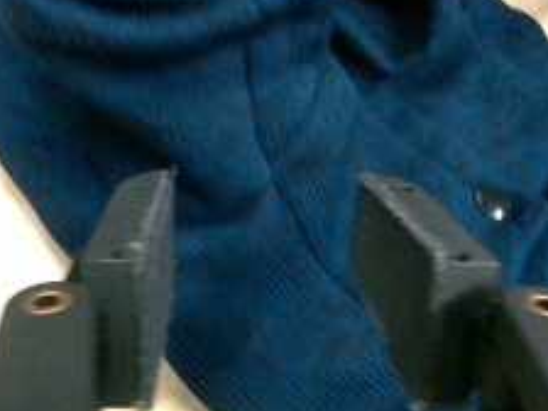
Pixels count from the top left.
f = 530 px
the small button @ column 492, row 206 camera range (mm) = 190
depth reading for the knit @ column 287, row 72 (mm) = 166
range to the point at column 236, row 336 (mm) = 139
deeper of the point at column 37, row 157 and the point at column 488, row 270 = point at column 37, row 157
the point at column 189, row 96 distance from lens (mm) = 146
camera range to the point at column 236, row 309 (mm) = 141
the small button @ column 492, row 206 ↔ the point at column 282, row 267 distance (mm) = 84
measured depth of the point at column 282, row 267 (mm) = 149
